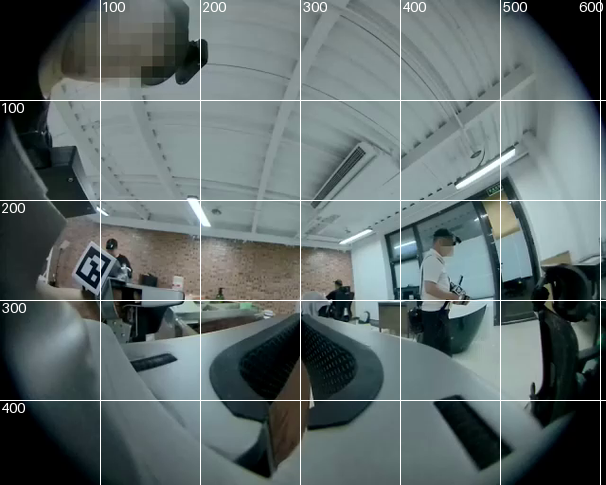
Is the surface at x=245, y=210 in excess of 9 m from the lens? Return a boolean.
false
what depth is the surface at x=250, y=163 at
2.52 m
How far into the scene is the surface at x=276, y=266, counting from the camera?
5.41 m
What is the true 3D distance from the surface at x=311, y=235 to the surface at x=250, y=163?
3.64 m
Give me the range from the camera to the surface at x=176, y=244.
4.18 m
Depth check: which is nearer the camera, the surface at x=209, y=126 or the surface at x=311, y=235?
the surface at x=209, y=126
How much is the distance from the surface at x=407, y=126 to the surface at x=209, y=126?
3.19 m
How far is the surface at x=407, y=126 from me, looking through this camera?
1.59 m
